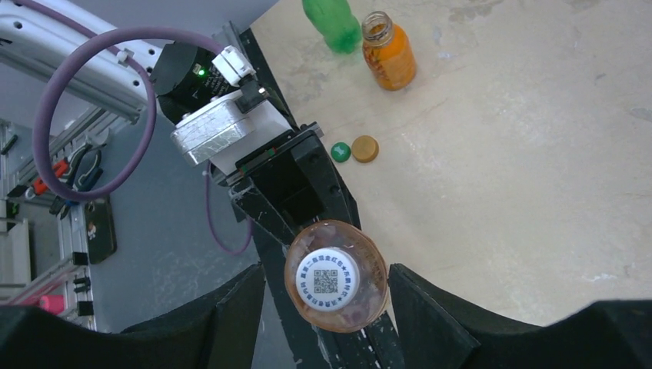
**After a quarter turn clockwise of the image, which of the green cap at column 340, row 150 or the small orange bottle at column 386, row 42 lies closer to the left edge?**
The green cap.

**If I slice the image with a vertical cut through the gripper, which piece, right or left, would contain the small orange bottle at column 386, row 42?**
Right.

